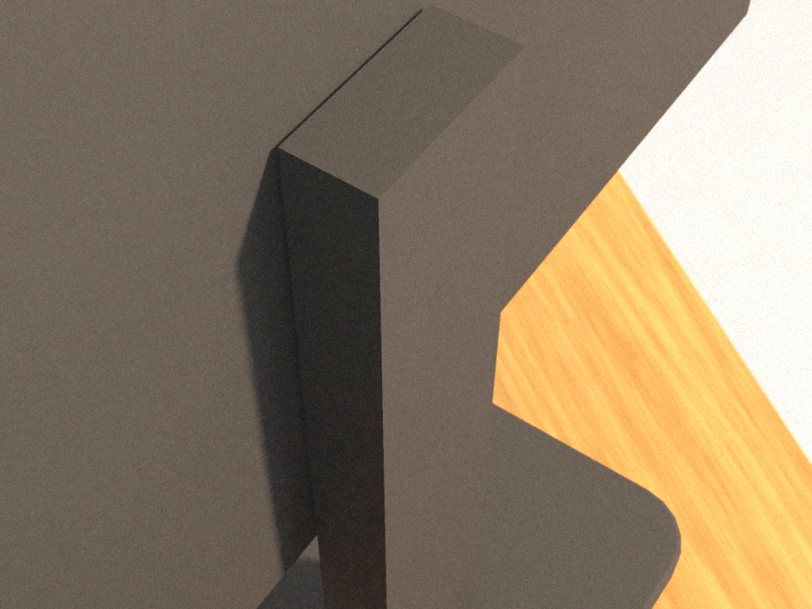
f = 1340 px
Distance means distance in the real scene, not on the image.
> Distance between the point at (x=75, y=224) and the point at (x=741, y=34) please
Looks like 189.5 cm.
> How far is the point at (x=670, y=530) located from the point at (x=530, y=446)?
Straight line: 6.5 cm.
> Who's farther from the camera here, the point at (x=530, y=446) or the point at (x=75, y=224)?
The point at (x=530, y=446), by depth.
> Which is the more faraway one, the point at (x=602, y=580) or the point at (x=741, y=34)?
The point at (x=741, y=34) is more distant.
> If I'm looking through this camera, how far away is the point at (x=569, y=186)?
Depth: 45.5 cm.
> In this picture, how far from the camera is the point at (x=177, y=455)?
Roughly 30.0 cm from the viewpoint.
> Depth of the point at (x=670, y=530) from the viewer?
Looks like 52.2 cm.
